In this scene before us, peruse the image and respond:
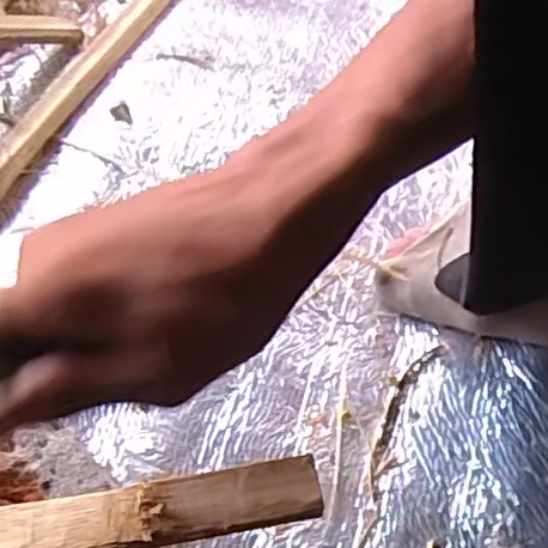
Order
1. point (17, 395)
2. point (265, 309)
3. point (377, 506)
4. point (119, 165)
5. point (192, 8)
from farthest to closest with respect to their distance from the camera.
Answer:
1. point (192, 8)
2. point (119, 165)
3. point (377, 506)
4. point (265, 309)
5. point (17, 395)

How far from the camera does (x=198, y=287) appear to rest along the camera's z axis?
9.71 inches

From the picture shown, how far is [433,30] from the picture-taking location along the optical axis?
31.9 centimetres

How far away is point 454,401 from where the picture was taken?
0.475 m

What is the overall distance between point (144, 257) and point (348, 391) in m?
0.263

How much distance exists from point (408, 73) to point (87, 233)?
0.139 m

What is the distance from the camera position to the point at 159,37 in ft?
1.969

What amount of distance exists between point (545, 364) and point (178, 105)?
310 mm

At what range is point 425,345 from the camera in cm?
49.5

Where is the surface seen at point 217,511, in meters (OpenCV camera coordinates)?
(-0.022, 0.094, 0.288)

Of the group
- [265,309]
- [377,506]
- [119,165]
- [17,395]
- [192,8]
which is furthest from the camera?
[192,8]

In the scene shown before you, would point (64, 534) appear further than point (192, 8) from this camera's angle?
No

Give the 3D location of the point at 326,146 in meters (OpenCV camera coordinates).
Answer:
(0.017, -0.044, 0.285)

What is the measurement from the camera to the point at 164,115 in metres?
0.569

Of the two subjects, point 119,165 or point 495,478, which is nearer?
point 495,478

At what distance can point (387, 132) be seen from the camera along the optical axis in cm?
29.2

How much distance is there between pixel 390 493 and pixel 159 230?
0.860 feet

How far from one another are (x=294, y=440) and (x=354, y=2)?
0.357m

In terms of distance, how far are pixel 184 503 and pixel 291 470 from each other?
0.150 feet

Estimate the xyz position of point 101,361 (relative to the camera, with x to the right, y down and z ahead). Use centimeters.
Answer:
(-5.6, 2.8, 23.7)

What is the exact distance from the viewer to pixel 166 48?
597 mm

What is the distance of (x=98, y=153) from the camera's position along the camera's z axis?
550mm
